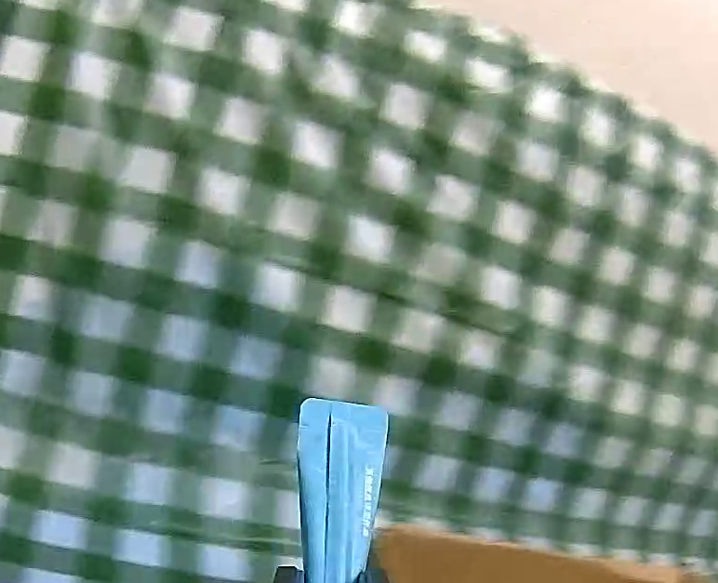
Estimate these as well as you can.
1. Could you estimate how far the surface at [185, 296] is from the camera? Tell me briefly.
Estimated at 50.6 cm.
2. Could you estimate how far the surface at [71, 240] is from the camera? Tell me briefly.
Estimated at 47.7 cm.
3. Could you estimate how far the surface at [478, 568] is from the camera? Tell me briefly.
Estimated at 38.2 cm.
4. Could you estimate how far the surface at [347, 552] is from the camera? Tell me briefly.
Estimated at 14.7 cm.
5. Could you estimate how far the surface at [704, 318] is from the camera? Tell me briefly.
Estimated at 65.2 cm.
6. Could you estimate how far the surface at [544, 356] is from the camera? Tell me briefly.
Estimated at 59.9 cm.
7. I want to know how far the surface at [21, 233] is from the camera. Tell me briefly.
I'd estimate 46.6 cm.
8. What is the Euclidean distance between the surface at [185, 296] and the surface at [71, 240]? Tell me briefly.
I'd say 9.7 cm.
